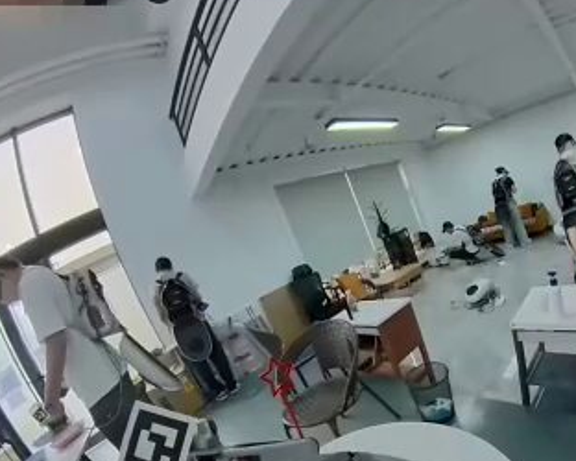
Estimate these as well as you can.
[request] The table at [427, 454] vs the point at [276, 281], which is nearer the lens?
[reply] The table at [427, 454] is closest.
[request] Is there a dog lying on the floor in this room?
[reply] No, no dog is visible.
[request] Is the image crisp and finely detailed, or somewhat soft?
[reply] Somewhat soft and low in detail.
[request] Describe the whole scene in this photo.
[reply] A tilted, wide-angle view shows a large white-walled room with several people, some wearing backpacks, standing or crouching around it. There are desks, chairs, a wastebasket and an orange sofa, with tall windows on the left and ceiling lights overhead. A black-and-white square marker is visible near the bottom edge.
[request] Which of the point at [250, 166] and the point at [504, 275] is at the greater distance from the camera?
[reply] The point at [250, 166], by depth.
